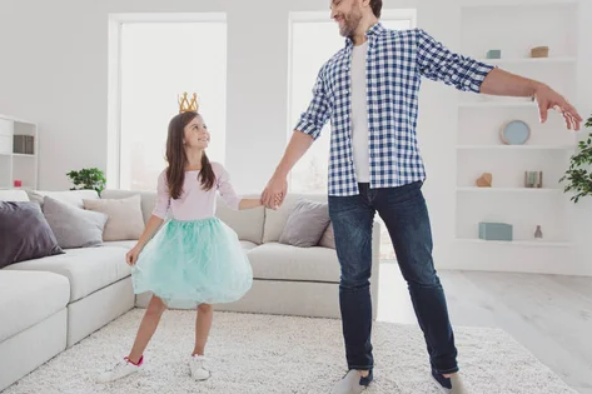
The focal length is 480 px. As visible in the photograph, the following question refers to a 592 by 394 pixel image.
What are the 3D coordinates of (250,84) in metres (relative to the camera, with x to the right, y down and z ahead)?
(-0.48, -1.19, 5.06)

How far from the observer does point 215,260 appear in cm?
204

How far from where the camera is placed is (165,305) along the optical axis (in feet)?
6.74

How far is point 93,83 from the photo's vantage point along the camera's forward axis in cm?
520

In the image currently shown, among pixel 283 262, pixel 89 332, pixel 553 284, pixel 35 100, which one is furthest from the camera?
pixel 35 100

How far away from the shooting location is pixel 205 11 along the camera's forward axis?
507cm

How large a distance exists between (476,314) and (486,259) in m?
1.80

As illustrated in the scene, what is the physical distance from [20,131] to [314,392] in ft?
15.6

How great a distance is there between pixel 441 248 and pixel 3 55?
5.14 metres

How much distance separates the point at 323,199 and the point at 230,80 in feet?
6.94

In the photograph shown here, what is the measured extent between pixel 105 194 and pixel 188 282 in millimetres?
2137

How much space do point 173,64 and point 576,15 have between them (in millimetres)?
4226

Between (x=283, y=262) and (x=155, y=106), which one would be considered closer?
(x=283, y=262)

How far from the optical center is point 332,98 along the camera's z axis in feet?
6.14

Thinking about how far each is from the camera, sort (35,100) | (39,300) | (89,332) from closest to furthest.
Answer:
(39,300), (89,332), (35,100)

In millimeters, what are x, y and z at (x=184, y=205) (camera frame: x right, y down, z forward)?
(-488, 38, 2111)

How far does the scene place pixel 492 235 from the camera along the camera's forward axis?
4.78 meters

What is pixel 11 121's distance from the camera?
5.09 metres

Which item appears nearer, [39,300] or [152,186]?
[39,300]

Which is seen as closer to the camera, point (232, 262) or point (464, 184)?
point (232, 262)

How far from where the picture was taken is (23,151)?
511 centimetres

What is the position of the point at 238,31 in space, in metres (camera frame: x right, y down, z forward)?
(-0.61, -1.75, 5.05)

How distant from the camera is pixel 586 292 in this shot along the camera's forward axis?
4.06m
